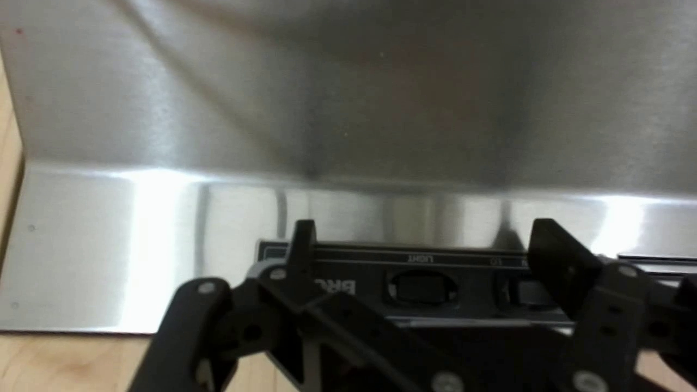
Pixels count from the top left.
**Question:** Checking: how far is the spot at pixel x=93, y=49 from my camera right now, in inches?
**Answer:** Approximately 4.7 in

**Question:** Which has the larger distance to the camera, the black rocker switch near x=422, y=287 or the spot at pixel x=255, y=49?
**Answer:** The black rocker switch near x=422, y=287

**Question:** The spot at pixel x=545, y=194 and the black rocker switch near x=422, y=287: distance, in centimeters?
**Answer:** Approximately 6.9 cm

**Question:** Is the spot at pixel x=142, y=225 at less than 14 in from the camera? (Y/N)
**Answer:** Y

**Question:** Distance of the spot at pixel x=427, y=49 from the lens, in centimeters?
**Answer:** Approximately 11.8 cm

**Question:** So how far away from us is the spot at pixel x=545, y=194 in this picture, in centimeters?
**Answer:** Approximately 17.5 cm

